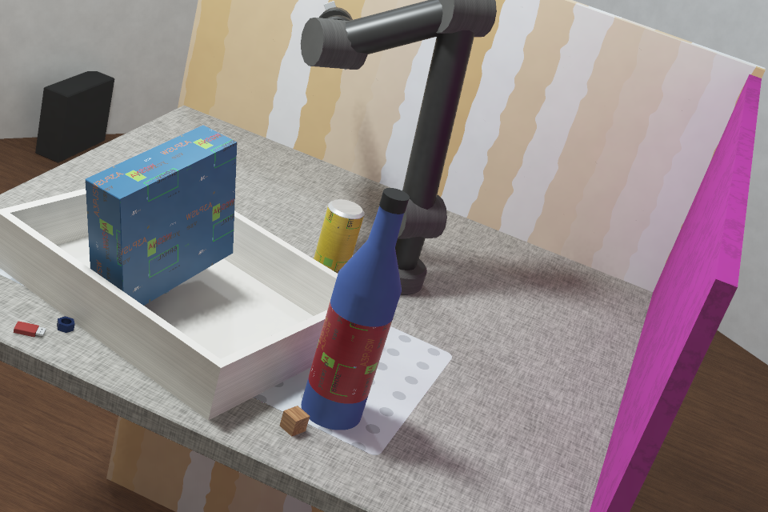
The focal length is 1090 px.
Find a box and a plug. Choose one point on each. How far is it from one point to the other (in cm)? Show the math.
Box: pixel (163, 214), depth ≈ 134.0 cm
Plug: pixel (29, 329), depth ≈ 130.7 cm
Difference in the image plane ≈ 20.8 cm
Depth difference = 134.0 − 130.7 = 3.3 cm
Straight-line distance = √(difference in the image plane² + depth difference²) = √(20.8² + 3.3²) = 21.1 cm
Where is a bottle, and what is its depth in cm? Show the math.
Location: (357, 323)
Opposite edges: (331, 298), (392, 318)
Size in the image = √((392 − 331)² + (318 − 298)²) = 64 px
True size ≈ 7.4 cm
Distance = focal length × true size / size in the image = 1090 × 7.4 / 64 = 126.0 cm
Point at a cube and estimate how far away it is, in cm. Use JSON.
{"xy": [294, 421], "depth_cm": 126.3}
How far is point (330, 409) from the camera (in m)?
1.29
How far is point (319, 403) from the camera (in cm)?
129.3
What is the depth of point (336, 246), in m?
1.54
